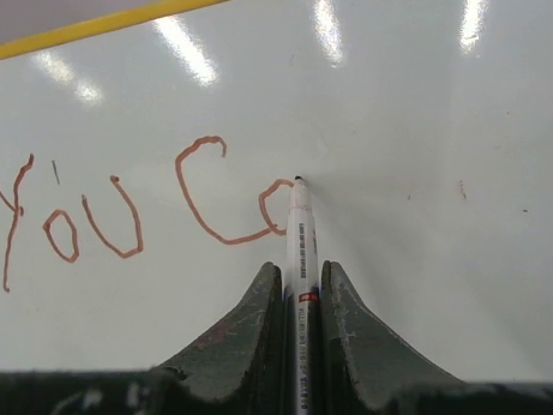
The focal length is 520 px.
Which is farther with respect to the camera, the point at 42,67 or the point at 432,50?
the point at 42,67

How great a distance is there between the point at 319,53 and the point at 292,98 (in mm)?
21

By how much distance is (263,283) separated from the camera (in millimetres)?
126

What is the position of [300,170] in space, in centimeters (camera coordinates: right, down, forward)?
(1.0, -1.5, 21.4)

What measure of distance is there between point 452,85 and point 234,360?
14.4cm

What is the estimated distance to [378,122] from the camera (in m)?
0.198

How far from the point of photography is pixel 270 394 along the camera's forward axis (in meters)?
0.083

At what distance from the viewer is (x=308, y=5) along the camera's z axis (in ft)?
0.614

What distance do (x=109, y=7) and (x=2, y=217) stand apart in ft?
1.455

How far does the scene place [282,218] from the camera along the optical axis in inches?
8.87

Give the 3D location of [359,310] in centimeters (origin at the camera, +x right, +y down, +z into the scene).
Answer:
(1.7, 2.1, 10.6)

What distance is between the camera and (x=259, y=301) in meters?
0.112

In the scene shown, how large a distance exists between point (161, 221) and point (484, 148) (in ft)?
0.467

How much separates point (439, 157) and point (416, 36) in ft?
0.154

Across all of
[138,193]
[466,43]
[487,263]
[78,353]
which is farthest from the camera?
[78,353]

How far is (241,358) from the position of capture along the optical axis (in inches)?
3.27

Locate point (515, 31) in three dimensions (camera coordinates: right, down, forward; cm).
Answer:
(8.3, -6.1, 17.3)

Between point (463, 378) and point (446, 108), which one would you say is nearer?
point (446, 108)

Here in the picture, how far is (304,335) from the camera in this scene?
0.108 metres

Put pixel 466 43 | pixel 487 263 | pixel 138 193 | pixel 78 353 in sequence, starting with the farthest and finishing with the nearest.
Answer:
pixel 78 353, pixel 138 193, pixel 487 263, pixel 466 43

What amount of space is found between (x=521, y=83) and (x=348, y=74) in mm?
63

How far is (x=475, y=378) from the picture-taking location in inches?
9.46

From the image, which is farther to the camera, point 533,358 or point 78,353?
point 78,353
